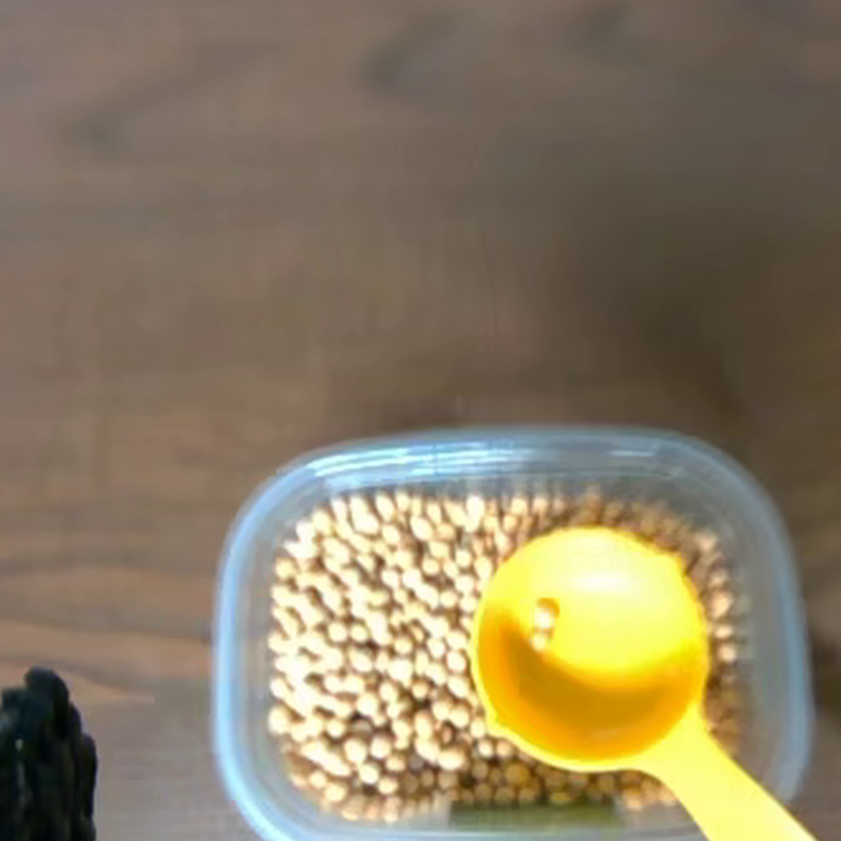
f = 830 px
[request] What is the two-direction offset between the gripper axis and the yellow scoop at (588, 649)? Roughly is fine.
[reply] 3 cm to the right and 9 cm down.
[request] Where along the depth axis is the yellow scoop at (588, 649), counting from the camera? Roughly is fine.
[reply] Roughly 24 cm.
